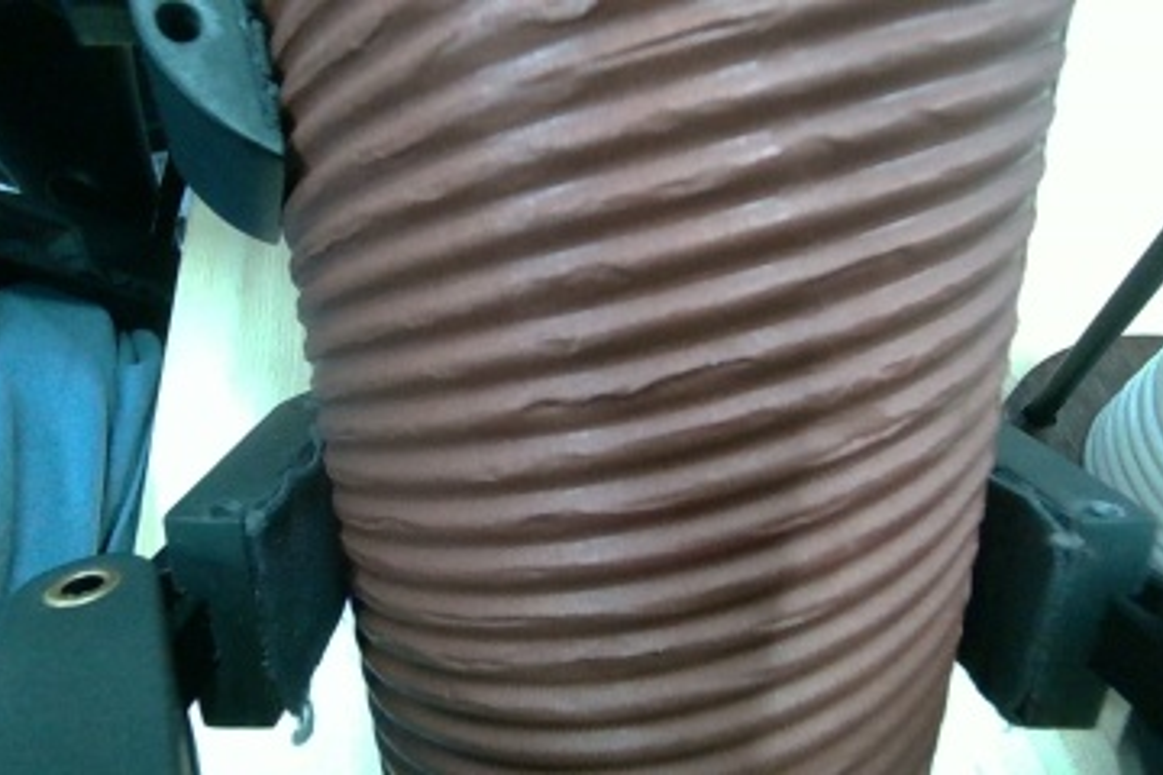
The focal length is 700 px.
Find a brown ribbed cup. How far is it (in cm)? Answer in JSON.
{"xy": [660, 214], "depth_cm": 4.7}
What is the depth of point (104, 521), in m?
0.204
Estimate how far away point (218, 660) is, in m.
0.067
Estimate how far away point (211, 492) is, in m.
0.068
